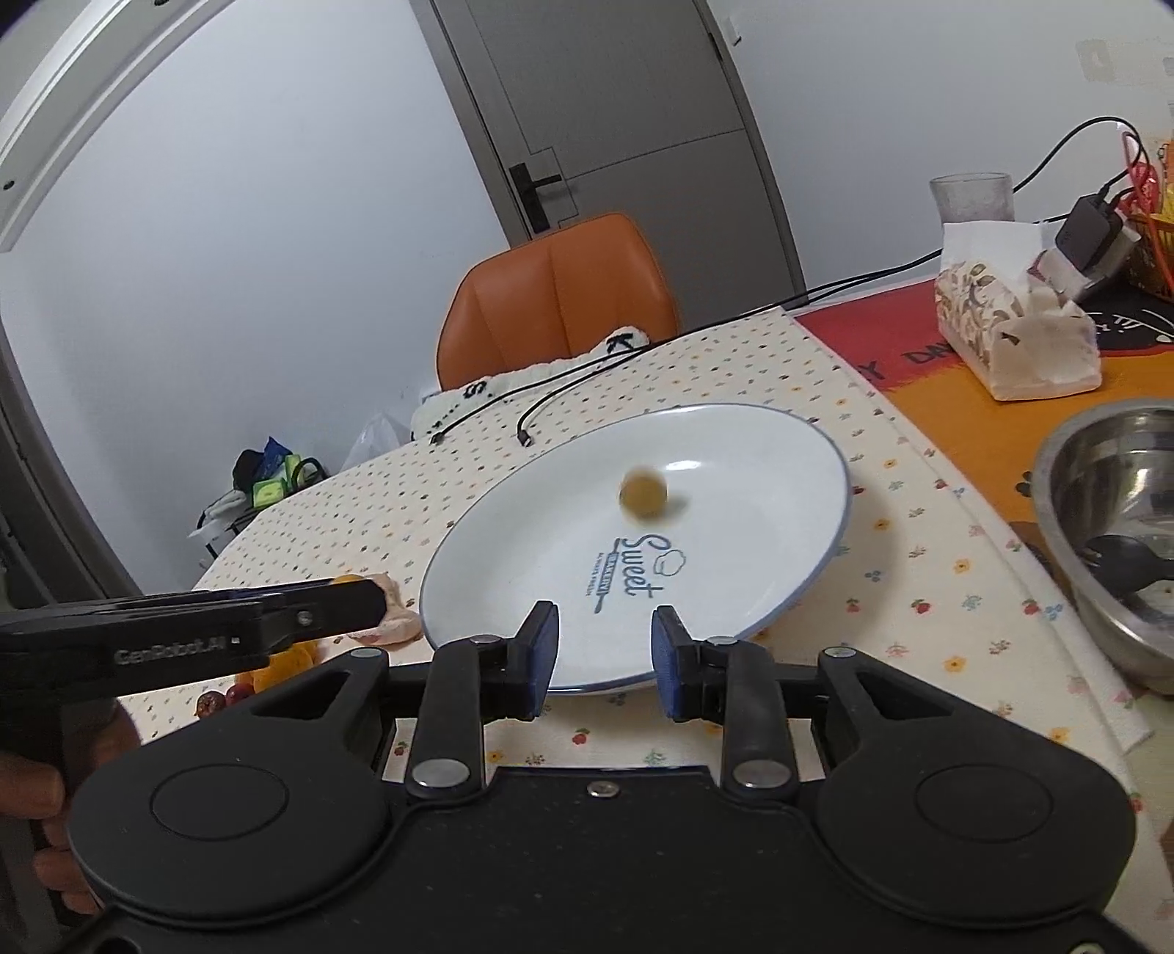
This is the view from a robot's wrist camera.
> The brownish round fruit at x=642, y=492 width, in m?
Roughly 0.026 metres.
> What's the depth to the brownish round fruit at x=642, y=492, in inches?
Depth: 11.4 inches.
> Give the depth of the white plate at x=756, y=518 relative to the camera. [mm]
256 millimetres, roughly.
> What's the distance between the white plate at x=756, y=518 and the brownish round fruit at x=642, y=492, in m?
I'd say 0.064 metres.
